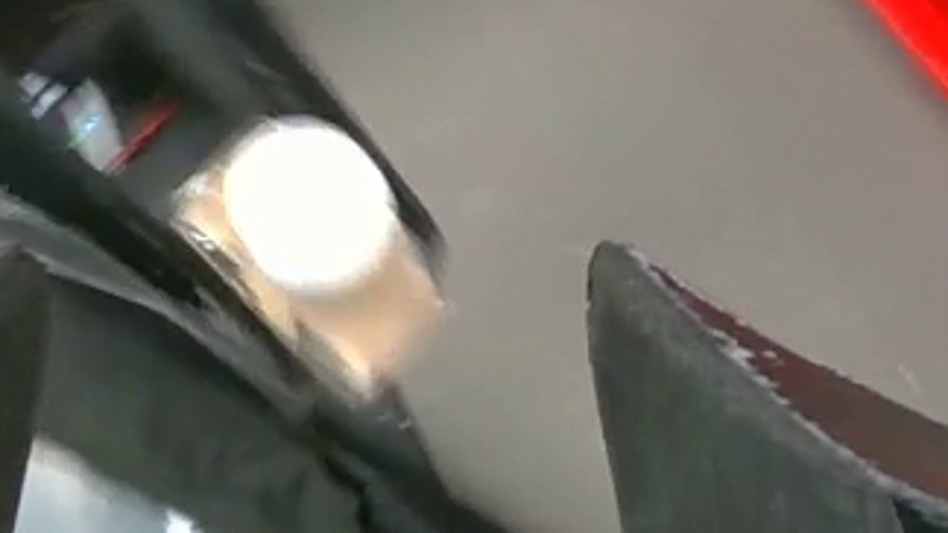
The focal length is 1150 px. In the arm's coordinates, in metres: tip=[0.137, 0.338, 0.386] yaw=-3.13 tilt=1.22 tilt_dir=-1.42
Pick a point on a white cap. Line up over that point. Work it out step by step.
White cap: pixel (305, 194)
Spot straight below the gripper: (319, 264)
Gap right in the image ≈ 0.000 m
Gap up in the image ≈ 0.008 m
Image right, in the arm's axes = (cos(yaw), sin(yaw)) = (cos(-3.13), sin(-3.13)) = (-1.000, -0.012)
Image up, in the arm's axes = (-sin(yaw), cos(yaw)) = (0.012, -1.000)
Move = gap right · image right + gap up · image up = 0.000 · (-1.000, -0.012) + 0.008 · (0.012, -1.000) = (0.000, -0.008) m
New position = tip + move = (0.137, 0.338) + (0.000, -0.008) = (0.137, 0.330) m
Length of the move = √(0.000² + (-0.008)²) = 0.008 m
Lined up to begin with (within 0.02 m)? 0.008 < 0.02, so yes
